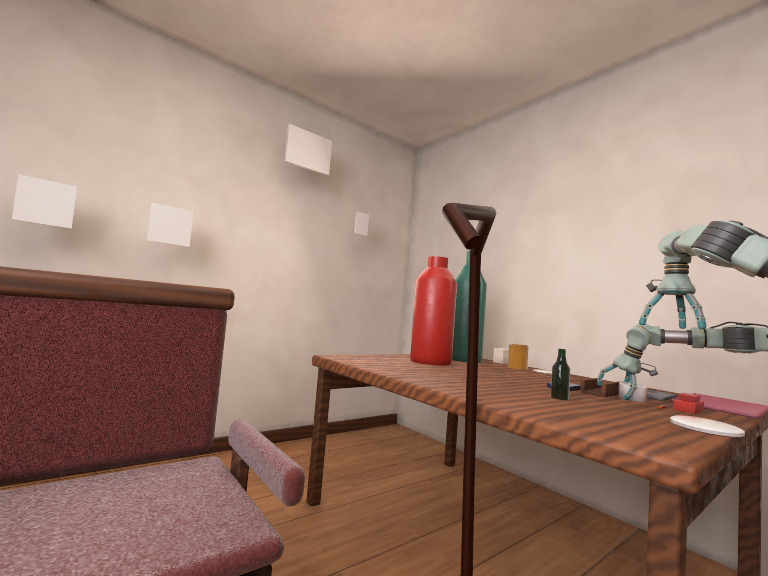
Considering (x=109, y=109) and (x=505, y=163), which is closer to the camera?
(x=109, y=109)

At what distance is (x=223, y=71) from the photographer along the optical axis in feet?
8.555

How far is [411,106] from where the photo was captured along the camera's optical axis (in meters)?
2.985

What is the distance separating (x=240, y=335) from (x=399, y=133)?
225.8 cm

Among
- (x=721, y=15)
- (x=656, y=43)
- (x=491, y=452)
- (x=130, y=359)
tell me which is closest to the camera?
(x=130, y=359)

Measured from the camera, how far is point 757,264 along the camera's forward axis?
0.813 meters

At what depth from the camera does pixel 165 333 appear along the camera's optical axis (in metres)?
1.243

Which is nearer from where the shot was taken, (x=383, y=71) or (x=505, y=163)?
(x=383, y=71)

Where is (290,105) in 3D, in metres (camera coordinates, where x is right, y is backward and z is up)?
(-0.732, -2.918, 1.428)

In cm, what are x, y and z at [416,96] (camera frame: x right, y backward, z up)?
(24.8, -284.3, 146.0)

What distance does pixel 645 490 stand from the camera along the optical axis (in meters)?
1.999

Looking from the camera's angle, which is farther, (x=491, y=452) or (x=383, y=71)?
(x=491, y=452)

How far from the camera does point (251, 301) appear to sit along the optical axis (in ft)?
8.942

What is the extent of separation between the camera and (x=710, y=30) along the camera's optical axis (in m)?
1.988

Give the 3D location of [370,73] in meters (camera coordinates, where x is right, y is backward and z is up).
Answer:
(-0.095, -2.613, 1.503)

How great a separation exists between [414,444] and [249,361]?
1459mm

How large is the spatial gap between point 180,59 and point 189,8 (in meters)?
0.371

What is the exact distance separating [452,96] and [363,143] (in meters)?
0.899

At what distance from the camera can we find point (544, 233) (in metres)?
2.602

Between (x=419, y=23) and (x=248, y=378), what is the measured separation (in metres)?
2.541

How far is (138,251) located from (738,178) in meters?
3.306

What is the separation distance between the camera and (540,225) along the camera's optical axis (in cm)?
263.2

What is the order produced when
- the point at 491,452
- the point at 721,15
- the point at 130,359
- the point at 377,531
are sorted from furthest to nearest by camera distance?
1. the point at 491,452
2. the point at 721,15
3. the point at 377,531
4. the point at 130,359
